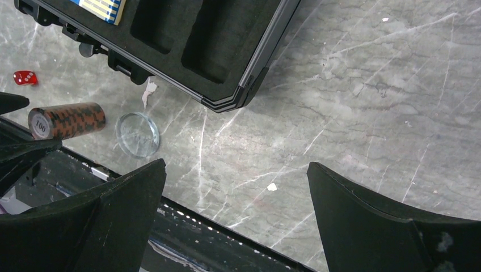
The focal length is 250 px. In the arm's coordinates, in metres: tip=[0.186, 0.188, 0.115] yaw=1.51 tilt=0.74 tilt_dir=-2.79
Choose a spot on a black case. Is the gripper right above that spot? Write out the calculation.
Black case: pixel (202, 43)
Spot straight below the gripper: (276, 132)
Offset right in the image ≈ -0.052 m
Offset up in the image ≈ 0.080 m
Image right, in the arm's axes = (cos(yaw), sin(yaw)) = (cos(1.51), sin(1.51)) = (0.061, 0.998)
Image up, in the arm's axes = (-sin(yaw), cos(yaw)) = (-0.998, 0.061)
Move = offset right × image right + offset up × image up = -0.052 × (0.061, 0.998) + 0.080 × (-0.998, 0.061) = (-0.083, -0.047) m
Target = tip + move = (0.186, 0.188) + (-0.083, -0.047) = (0.103, 0.141) m
Distance to move = √((-0.083)² + (-0.047)²) = 0.095 m
Lined up (within 0.02 m)? 0.095 ≥ 0.02, so no
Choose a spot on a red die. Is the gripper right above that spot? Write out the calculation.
Red die: pixel (24, 76)
Spot straight below the gripper: (276, 132)
Offset right in the image ≈ -0.339 m
Offset up in the image ≈ 0.057 m
Image right, in the arm's axes = (cos(yaw), sin(yaw)) = (cos(1.51), sin(1.51)) = (0.061, 0.998)
Image up, in the arm's axes = (-sin(yaw), cos(yaw)) = (-0.998, 0.061)
Move = offset right × image right + offset up × image up = -0.339 × (0.061, 0.998) + 0.057 × (-0.998, 0.061) = (-0.078, -0.335) m
Target = tip + move = (0.186, 0.188) + (-0.078, -0.335) = (0.108, -0.147) m
Distance to move = √((-0.078)² + (-0.335)²) = 0.344 m
Lined up (within 0.02 m)? 0.344 ≥ 0.02, so no
